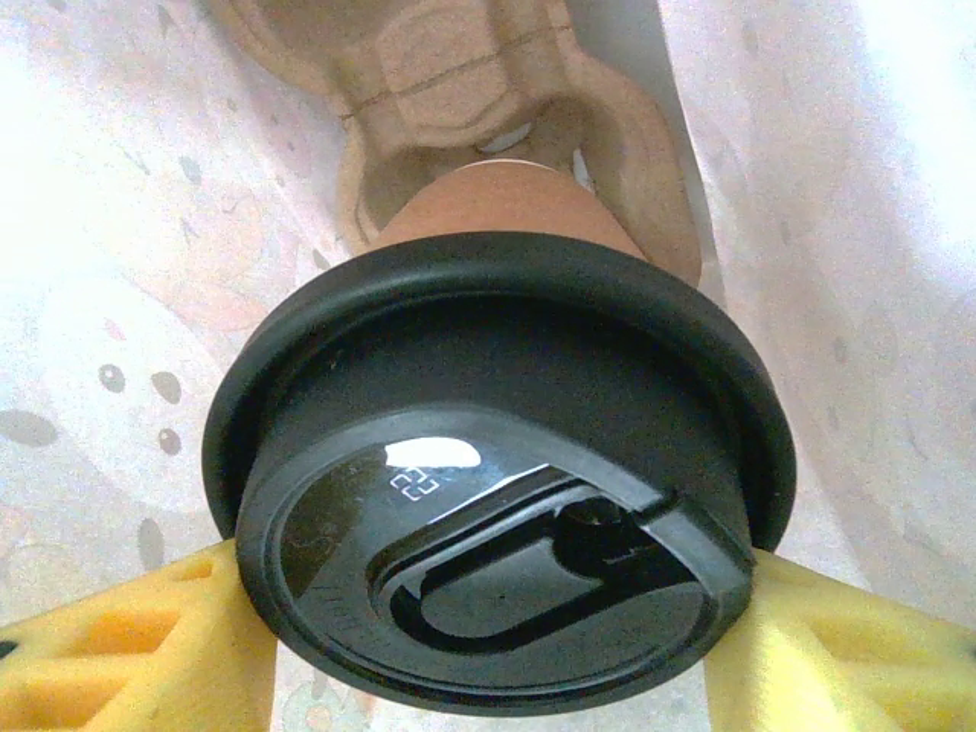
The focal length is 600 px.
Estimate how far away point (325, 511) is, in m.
0.079
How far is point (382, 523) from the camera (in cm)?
8.0
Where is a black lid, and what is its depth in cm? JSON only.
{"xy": [510, 449], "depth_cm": 6.9}
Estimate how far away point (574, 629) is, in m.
0.087
